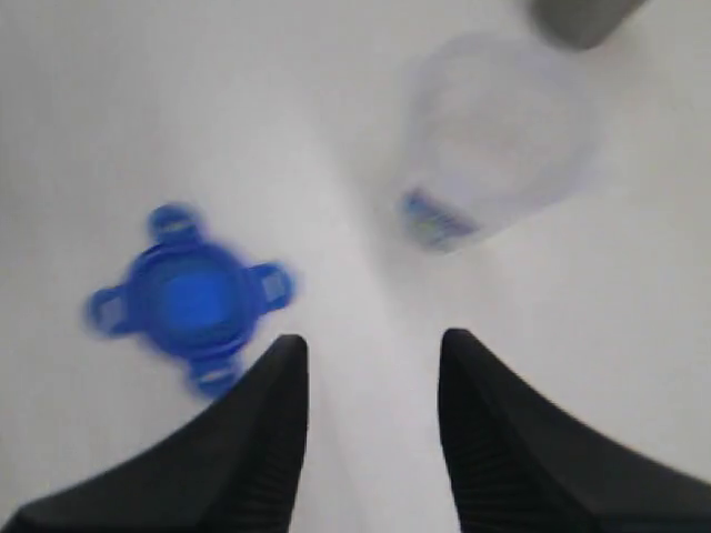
In camera coordinates, pixel <703, 386> has a depth of 38.6 cm.
From the lens, pixel <707, 44> is about 47.5 cm away.
Weighing pixel <548, 470> against pixel <250, 394> for camera distance, the nearer is pixel <548, 470>.
